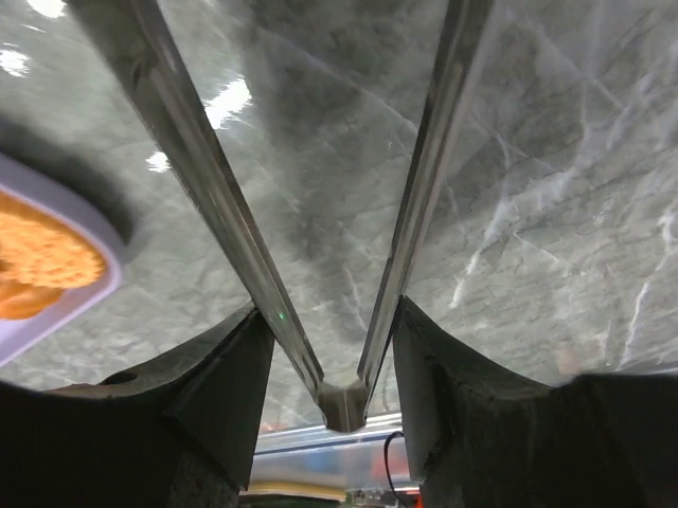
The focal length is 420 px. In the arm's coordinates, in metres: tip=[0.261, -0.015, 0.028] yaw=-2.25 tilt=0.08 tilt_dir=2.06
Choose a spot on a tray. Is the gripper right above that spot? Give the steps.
Tray: at (22, 182)
Going straight down, the gripper lands at: (334, 261)
Offset right in the picture ≈ -0.083 m
Offset up in the picture ≈ 0.053 m
Picture right, in the arm's axes = (cos(yaw), sin(yaw)) = (cos(-2.25), sin(-2.25)) = (-0.628, -0.778)
Picture up, in the arm's axes = (-sin(yaw), cos(yaw)) = (0.778, -0.628)
Move = offset right · picture right + offset up · picture up = -0.083 · (-0.628, -0.778) + 0.053 · (0.778, -0.628) = (0.093, 0.031) m
Target = tip + move = (0.261, -0.015) + (0.093, 0.031) = (0.354, 0.016) m
Distance to move = √(0.093² + 0.031²) = 0.098 m
Lined up (within 0.02 m)? 0.098 ≥ 0.02, so no
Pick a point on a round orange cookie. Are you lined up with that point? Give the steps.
Round orange cookie: at (43, 253)
Going straight down, the gripper lands at: (334, 261)
Offset right in the picture ≈ -0.092 m
Offset up in the picture ≈ 0.025 m
Picture right, in the arm's axes = (cos(yaw), sin(yaw)) = (cos(-2.25), sin(-2.25)) = (-0.628, -0.778)
Picture up, in the arm's axes = (-sin(yaw), cos(yaw)) = (0.778, -0.628)
Move = offset right · picture right + offset up · picture up = -0.092 · (-0.628, -0.778) + 0.025 · (0.778, -0.628) = (0.077, 0.056) m
Target = tip + move = (0.261, -0.015) + (0.077, 0.056) = (0.338, 0.041) m
Distance to move = √(0.077² + 0.056²) = 0.095 m
Lined up (within 0.02 m)? 0.095 ≥ 0.02, so no
